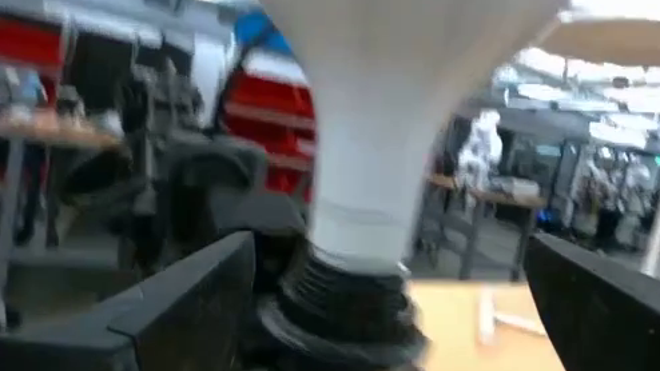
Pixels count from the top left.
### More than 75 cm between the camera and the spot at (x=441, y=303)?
yes

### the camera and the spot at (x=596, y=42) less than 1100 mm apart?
yes

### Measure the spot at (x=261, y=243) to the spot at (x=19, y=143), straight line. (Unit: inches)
85 in

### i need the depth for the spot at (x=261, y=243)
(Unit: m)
0.23 m

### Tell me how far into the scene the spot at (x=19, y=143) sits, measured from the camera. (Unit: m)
1.93 m

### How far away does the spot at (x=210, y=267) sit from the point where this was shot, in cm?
8 cm

